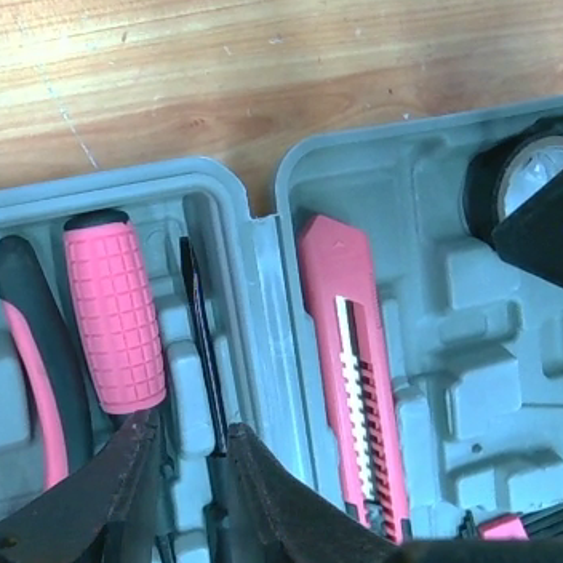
To drag the screwdriver near <111, 290> toward the centre of the photo, which way should it be pulled, right or left? right
Starting from the centre of the picture, which direction leads away from the case near <527, 405>, left or right? left
Where would the screwdriver near <111, 290> land, top or bottom, once the image is given a quarter-turn clockwise? top
